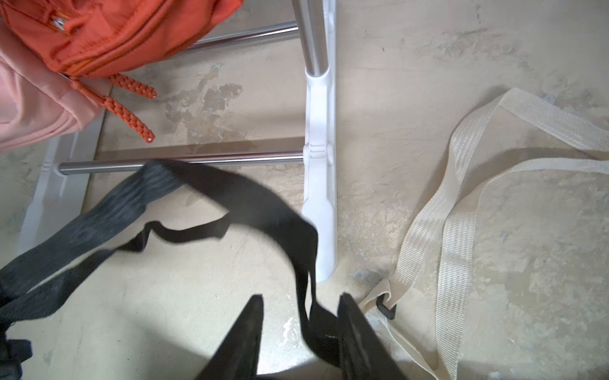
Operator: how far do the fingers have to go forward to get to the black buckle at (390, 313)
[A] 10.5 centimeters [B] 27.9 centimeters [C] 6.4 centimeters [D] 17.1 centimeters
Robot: [C]
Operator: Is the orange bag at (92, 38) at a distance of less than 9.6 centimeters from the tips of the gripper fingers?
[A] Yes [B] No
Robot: [B]
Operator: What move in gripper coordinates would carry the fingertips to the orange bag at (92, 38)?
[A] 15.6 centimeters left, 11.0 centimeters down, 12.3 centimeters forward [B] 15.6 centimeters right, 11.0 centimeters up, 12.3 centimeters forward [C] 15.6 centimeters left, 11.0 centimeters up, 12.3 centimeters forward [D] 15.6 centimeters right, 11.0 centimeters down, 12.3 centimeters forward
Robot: [C]
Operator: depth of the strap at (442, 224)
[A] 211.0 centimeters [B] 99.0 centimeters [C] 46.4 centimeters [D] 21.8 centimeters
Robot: [D]
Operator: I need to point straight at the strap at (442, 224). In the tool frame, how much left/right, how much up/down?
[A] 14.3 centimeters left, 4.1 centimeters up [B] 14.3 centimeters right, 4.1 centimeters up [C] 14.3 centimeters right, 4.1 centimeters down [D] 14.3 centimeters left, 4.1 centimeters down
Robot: [C]
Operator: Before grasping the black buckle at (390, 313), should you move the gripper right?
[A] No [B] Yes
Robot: [B]
